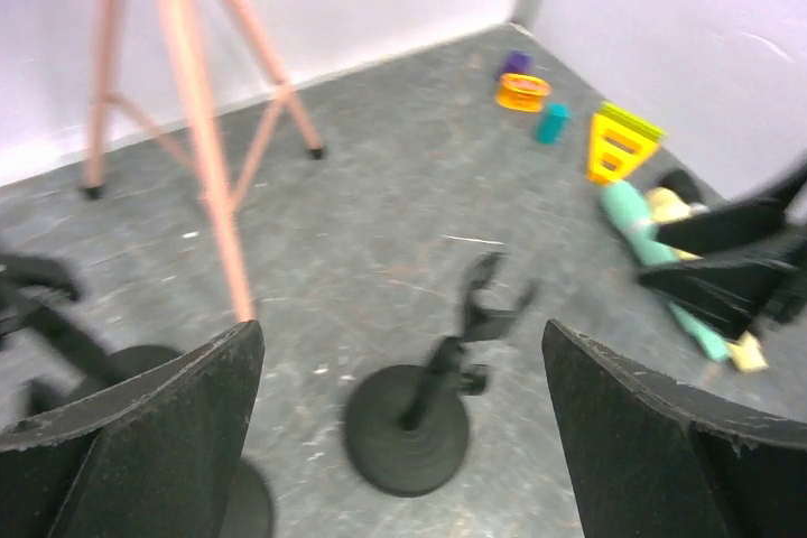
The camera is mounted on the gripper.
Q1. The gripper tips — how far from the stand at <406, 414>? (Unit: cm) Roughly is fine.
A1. 27 centimetres.

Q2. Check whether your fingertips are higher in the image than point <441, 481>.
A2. Yes.

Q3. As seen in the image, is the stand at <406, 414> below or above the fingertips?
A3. Below.

